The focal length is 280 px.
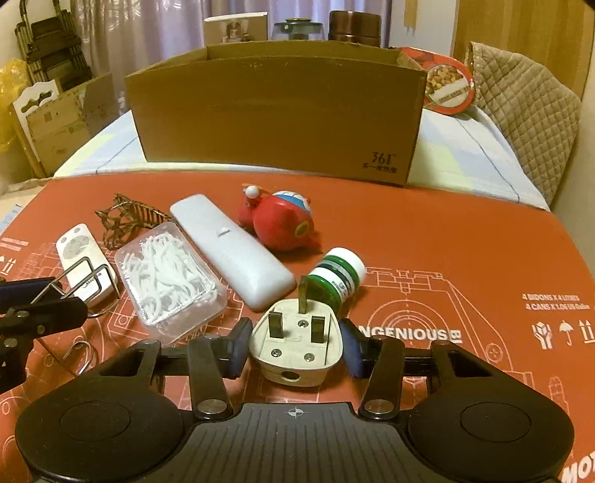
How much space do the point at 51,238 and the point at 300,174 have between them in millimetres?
302

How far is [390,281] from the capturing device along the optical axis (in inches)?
7.89

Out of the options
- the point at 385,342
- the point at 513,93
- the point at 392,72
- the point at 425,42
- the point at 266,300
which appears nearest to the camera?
the point at 385,342

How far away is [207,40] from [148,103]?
30.0 cm

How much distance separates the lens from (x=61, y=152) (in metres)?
0.875

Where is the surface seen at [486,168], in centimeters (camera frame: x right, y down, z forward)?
(27.3, -10.9, 33.6)

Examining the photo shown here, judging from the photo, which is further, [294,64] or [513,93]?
[513,93]

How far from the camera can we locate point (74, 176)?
0.338 m

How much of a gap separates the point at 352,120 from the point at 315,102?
3.8cm

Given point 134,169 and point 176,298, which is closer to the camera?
point 176,298

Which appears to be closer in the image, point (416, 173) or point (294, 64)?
point (294, 64)

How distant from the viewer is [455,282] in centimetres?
19.7

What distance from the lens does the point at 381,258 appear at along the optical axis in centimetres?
21.6

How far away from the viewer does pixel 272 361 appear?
0.111 m

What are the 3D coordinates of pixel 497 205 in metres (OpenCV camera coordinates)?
(0.238, -0.047, 0.276)

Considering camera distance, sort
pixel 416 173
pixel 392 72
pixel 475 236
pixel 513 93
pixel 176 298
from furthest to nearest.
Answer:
pixel 513 93 > pixel 416 173 > pixel 475 236 > pixel 392 72 > pixel 176 298

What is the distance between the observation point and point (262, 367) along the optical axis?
0.378 feet

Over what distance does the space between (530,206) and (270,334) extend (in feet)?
1.203

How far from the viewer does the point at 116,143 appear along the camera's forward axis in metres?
0.402

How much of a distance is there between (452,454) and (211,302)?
0.485 ft

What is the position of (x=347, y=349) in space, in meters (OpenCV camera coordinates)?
(0.020, 0.042, 0.103)

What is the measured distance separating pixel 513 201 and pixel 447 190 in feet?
0.329

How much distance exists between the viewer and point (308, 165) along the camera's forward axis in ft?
0.982
